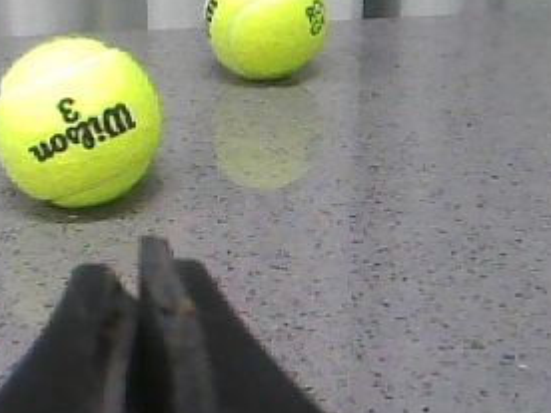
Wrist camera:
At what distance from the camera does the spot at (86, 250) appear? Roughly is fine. roughly 36 cm
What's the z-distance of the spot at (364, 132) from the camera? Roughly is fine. roughly 47 cm
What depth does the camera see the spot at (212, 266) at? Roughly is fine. roughly 35 cm
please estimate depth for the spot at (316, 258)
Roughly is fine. roughly 36 cm
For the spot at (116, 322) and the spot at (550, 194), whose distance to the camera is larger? the spot at (550, 194)
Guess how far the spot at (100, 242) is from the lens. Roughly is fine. roughly 37 cm
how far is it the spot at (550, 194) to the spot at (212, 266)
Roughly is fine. roughly 15 cm
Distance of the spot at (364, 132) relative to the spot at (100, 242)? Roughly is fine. roughly 16 cm
